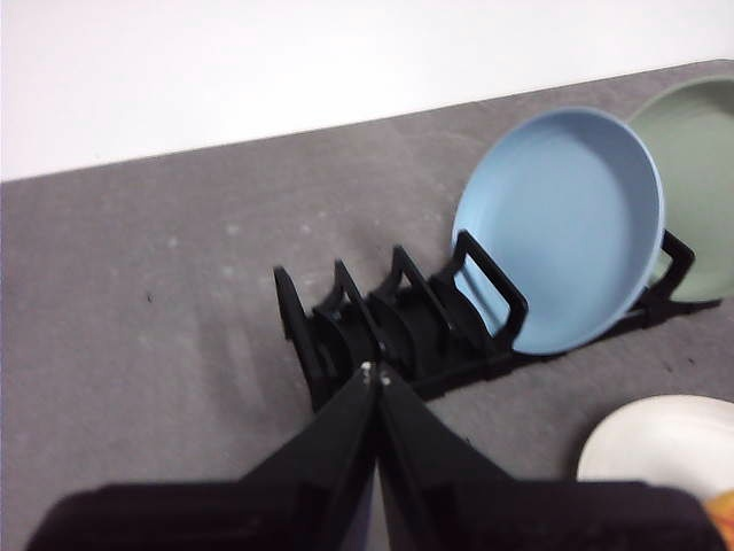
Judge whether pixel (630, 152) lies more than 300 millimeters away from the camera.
Yes.
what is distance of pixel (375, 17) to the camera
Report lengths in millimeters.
725 millimeters.
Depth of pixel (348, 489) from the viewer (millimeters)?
88 millimeters.
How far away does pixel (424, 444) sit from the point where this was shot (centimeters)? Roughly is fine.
9 centimeters.
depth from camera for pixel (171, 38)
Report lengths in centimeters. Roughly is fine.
65 centimeters.
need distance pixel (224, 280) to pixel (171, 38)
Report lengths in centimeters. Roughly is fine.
33 centimeters.
